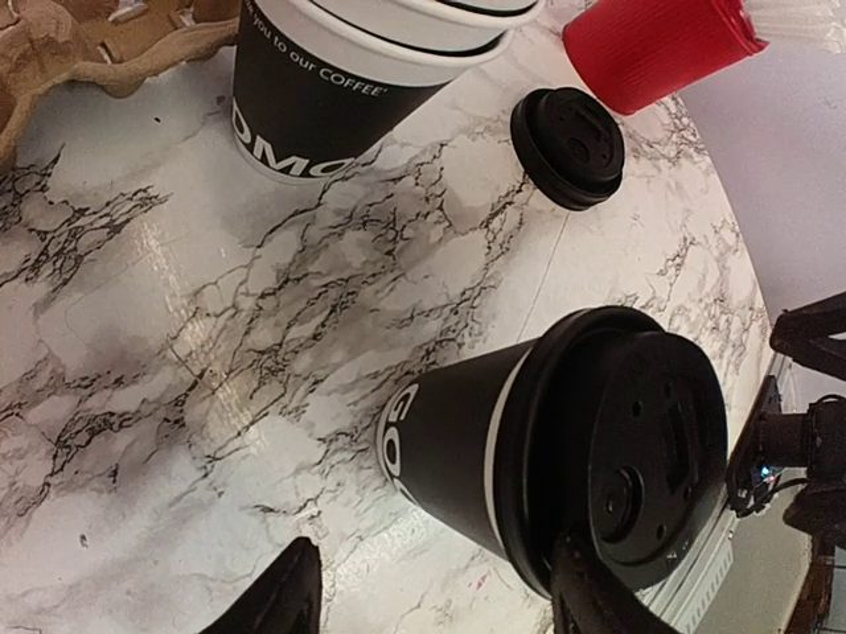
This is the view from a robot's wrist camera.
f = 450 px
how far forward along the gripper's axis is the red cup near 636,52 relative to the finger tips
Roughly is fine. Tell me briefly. Still 28 cm.
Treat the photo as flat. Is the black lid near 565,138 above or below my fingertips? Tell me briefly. The black lid near 565,138 appears above the fingertips in the photo.
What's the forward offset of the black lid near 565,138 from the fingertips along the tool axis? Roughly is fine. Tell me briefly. 22 cm in the pointing direction.
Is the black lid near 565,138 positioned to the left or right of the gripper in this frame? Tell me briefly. My answer: right.
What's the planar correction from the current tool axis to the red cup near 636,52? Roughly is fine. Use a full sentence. Move 16 cm to the right and 17 cm up to align with the red cup near 636,52.
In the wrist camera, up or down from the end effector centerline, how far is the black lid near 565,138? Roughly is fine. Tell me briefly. Moving 9 cm up aligns it.
